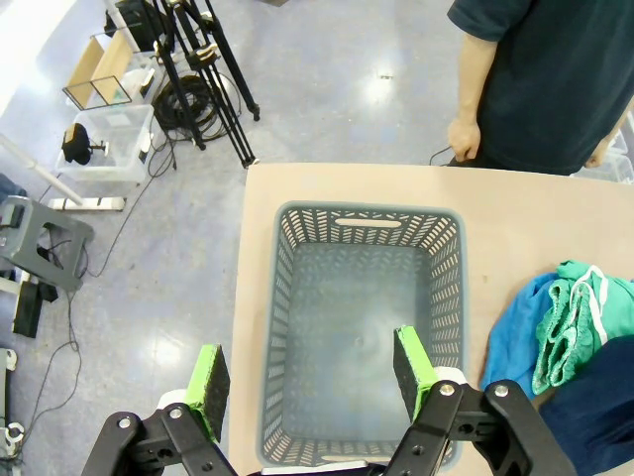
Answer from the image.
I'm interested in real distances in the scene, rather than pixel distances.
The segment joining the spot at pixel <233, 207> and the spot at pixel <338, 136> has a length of 0.57 m.
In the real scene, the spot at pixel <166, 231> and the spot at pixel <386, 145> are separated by 1.05 m, point to point.
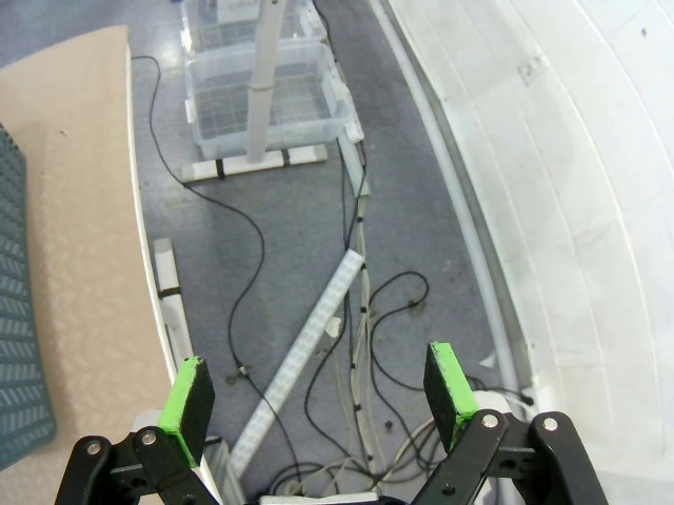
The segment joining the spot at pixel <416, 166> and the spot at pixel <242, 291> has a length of 0.78 m.
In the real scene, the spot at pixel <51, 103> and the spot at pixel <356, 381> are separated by 1.10 m, point to point.
